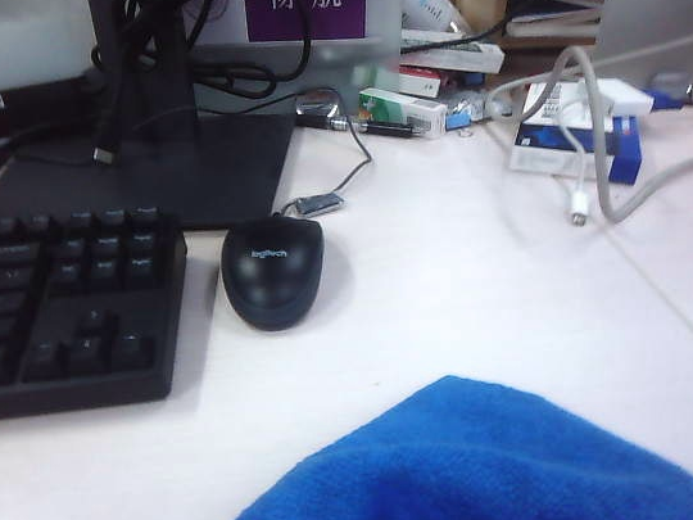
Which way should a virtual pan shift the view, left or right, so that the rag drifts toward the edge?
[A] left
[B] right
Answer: [A] left
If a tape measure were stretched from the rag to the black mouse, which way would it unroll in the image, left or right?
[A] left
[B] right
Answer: [A] left
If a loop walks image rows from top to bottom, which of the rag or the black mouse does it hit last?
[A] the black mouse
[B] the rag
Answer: [B] the rag
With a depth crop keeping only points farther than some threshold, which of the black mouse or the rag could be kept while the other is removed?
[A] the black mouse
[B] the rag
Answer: [A] the black mouse
